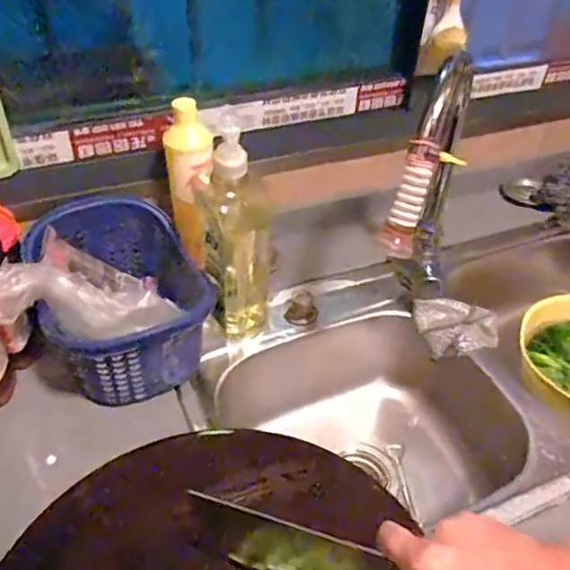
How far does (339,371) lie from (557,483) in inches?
12.96

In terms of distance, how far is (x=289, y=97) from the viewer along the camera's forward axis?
0.791m

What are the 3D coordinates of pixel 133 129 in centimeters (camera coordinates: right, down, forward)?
(-19.3, -19.9, 73.8)

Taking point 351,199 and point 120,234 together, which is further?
point 351,199

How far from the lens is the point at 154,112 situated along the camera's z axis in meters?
0.744

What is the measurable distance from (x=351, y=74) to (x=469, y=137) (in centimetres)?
24.9

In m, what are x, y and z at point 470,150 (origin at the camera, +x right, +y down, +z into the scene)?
(0.309, -0.225, 0.962)

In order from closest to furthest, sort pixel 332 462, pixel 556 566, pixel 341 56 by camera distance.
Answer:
pixel 556 566 → pixel 332 462 → pixel 341 56

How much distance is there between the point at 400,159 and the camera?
882 millimetres

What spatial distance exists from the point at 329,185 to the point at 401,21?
243mm

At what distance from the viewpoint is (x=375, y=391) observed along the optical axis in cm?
86.1

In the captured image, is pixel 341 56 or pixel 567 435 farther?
pixel 341 56

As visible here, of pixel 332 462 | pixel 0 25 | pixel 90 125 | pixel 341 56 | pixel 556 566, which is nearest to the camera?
pixel 556 566

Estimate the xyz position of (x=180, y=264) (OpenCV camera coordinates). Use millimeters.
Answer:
(-137, -26, 755)

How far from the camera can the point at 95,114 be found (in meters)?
0.714

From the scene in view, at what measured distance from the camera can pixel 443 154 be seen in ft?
1.750

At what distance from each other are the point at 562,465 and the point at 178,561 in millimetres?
416

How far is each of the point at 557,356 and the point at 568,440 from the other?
0.222 meters

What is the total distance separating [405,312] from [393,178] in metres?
0.225

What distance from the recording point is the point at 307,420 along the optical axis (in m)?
0.839

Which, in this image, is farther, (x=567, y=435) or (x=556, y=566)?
(x=567, y=435)

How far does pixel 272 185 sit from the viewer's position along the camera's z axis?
2.802 feet

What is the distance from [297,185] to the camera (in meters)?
0.866
